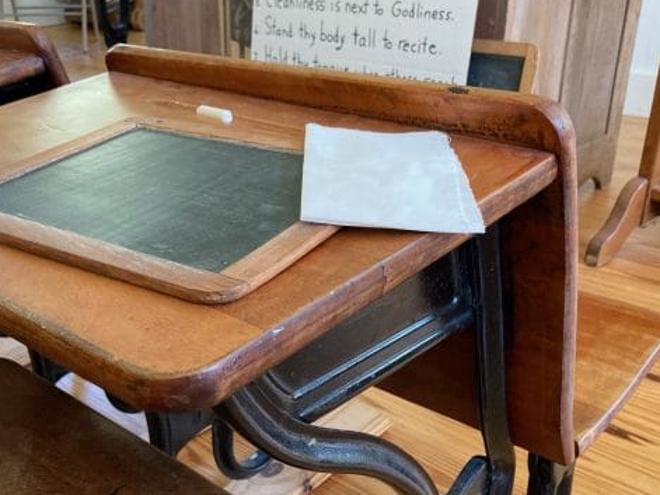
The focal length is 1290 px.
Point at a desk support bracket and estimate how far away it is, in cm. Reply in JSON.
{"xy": [503, 464], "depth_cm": 118.7}
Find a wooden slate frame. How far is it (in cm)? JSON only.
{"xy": [118, 254], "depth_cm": 83.9}
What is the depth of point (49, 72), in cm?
143.6
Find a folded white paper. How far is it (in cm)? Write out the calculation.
Pixel: (386, 181)
Endpoints: (303, 166), (475, 199)
Span in pixels = √((475 − 303)² + (199 − 166)²) = 175 px
Actual span ≈ 12.4 cm
Depth = focal length × actual span / span in pixels = 1290 × 12.4 / 175 = 91.4 cm
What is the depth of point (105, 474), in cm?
103.8
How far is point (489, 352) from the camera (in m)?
1.098
